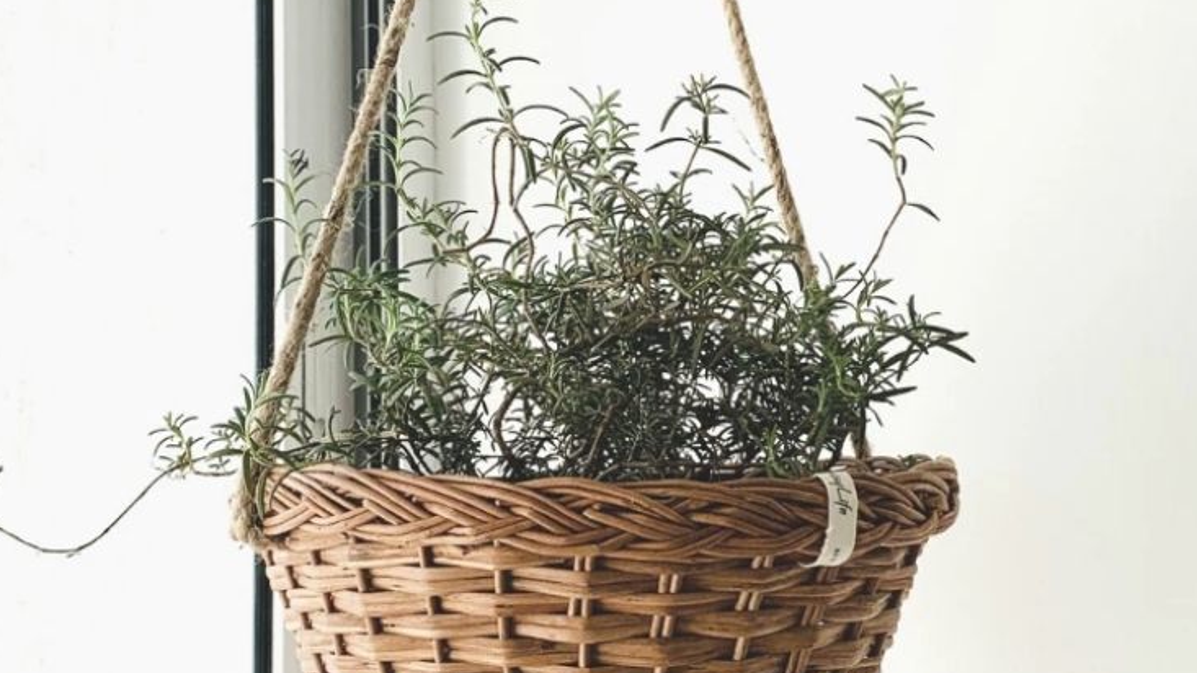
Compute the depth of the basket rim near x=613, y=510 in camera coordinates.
996 millimeters
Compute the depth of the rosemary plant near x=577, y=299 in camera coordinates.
1112 millimeters
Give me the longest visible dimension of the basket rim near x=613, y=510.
249 millimeters
